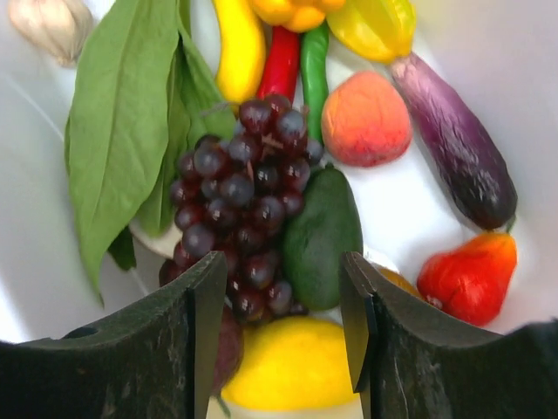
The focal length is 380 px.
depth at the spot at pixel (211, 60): 11.9 inches
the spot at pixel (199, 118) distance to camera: 11.0 inches
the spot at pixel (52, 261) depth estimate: 7.9 inches
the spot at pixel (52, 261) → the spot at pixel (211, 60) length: 7.4 inches
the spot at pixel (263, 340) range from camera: 10.0 inches
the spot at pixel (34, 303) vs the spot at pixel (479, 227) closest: the spot at pixel (34, 303)
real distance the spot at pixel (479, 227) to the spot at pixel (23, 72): 13.6 inches
